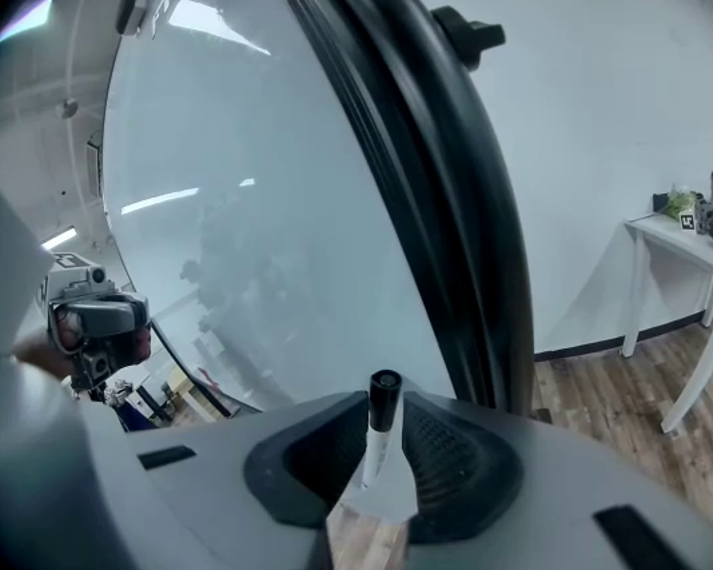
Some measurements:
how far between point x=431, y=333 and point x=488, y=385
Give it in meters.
0.039 m
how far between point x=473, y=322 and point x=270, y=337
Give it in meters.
0.153 m
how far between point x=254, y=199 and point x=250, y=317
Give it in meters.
0.100 m
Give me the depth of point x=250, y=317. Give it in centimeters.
16.3 cm
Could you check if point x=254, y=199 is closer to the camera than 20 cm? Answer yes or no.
Yes
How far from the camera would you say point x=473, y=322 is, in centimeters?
7.0 cm
